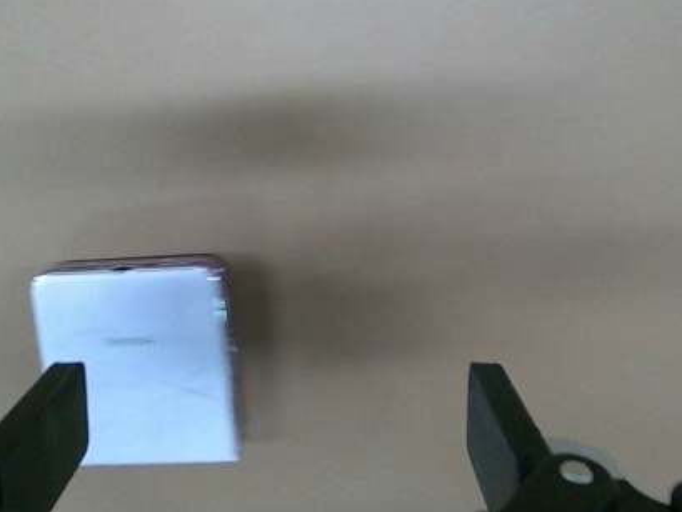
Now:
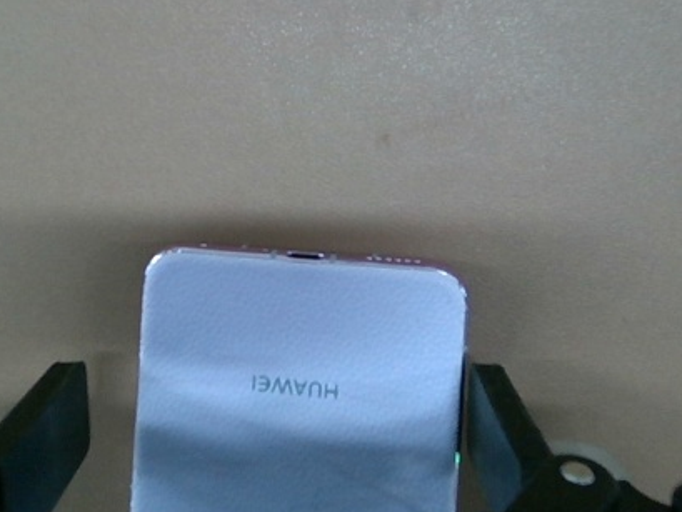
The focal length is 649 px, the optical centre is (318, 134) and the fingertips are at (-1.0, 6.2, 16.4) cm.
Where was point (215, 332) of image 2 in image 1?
[78, 318]
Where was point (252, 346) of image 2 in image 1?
[100, 322]
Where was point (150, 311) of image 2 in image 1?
[39, 310]
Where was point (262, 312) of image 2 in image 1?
[102, 304]
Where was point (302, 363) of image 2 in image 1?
[130, 328]
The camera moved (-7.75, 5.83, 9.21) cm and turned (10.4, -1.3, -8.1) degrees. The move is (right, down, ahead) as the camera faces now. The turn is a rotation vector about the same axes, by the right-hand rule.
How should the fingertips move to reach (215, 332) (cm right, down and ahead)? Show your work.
In image 1: (78, 318)
Lens distortion: small
Corrected for the turn = (78, 318) rotated by (-10.4, 1.3, 8.1) degrees = (46, 413)
Disparity in x = 46 − 215 = -169 px
Pixels from centre = 46 − 318 = -272 px
Depth = (focal length × move right − pixels from centre × move ahead) ÷ disparity = (649 × (-7.75) − (-272) × 9.21) ÷ (-169) = (-5029.75 − (-2505.12)) ÷ (-169) = -2524.63 ÷ (-169) = 14.9 cm
Right of the camera = (x − centre x) × depth ÷ focal length = (215 − 318) × 14.9 ÷ 649 = -2.4 cm
Down from the camera = (y − centre y) × depth ÷ focal length = (332 − 134) × 14.9 ÷ 649 = 4.5 cm
Offset = (right, down, depth) − fingertips = (-2.4, 4.5, 14.9) − (-1.0, 6.2, 16.4) = (-1.4, -1.7, -1.5) cm
Between the fingers? maybe
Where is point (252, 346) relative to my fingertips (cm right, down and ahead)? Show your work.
In image 1: (100, 322)
Lens distortion: small
Corrected for the turn = (100, 322) rotated by (-10.4, 1.3, 8.1) degrees = (68, 421)
Disparity in x = 68 − 252 = -184 px
Pixels from centre = 68 − 318 = -250 px
Depth = (focal length × move right − pixels from centre × move ahead) ÷ disparity = (649 × (-7.75) − (-250) × 9.21) ÷ (-184) = (-5029.75 − (-2302.5)) ÷ (-184) = -2727.25 ÷ (-184) = 14.8 cm
Right of the camera = (x − centre x) × depth ÷ focal length = (252 − 318) × 14.8 ÷ 649 = -1.5 cm
Down from the camera = (y − centre y) × depth ÷ focal length = (346 − 134) × 14.8 ÷ 649 = 4.8 cm
Offset = (right, down, depth) − fingertips = (-1.5, 4.8, 14.8) − (-1.0, 6.2, 16.4) = (-0.5, -1.4, -1.6) cm
Between the fingers? maybe
